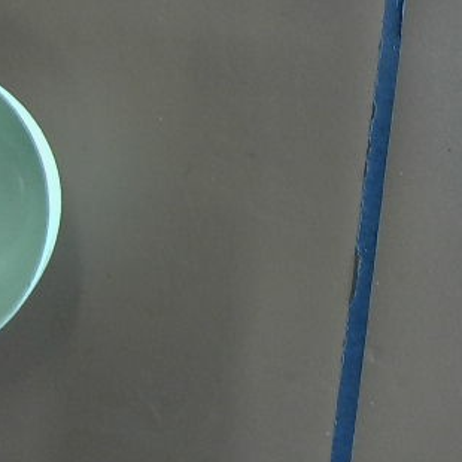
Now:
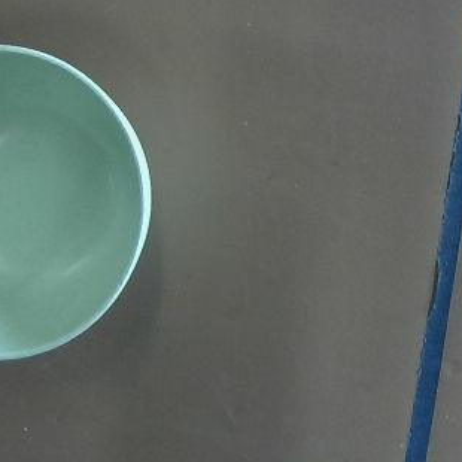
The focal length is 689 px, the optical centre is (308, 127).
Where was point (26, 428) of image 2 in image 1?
out of view
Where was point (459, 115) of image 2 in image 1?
[373, 103]
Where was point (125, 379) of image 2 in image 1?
[46, 383]
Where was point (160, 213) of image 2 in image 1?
[74, 213]
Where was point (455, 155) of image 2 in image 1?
[370, 143]
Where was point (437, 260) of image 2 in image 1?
[356, 247]
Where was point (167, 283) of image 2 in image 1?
[85, 284]
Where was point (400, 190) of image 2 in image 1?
[317, 179]
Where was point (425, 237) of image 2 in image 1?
[344, 226]
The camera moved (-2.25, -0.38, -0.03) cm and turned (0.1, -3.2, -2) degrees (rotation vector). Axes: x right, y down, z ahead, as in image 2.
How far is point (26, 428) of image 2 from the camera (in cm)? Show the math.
In image 1: out of view, so can't triangulate
Estimated depth ≈ 34.9 cm
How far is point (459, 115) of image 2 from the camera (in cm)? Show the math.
In image 1: (373, 103)
Lens distortion: small
With the camera's turn undone = (373, 103) rotated by (-0.1, 3.2, 2) degrees = (413, 107)
Disparity in x = 413 - 459 = -46 px
Pixels from centre = 413 - 308 = 105 px
Depth = (focal length * move right - pixels from centre * move ahead) / disparity = (689 * (-2.25) - 105 * (-0.03)) / (-46) = (-1550.25 - (-3.15)) / (-46) = -1547.1 / (-46) = 33.6 cm
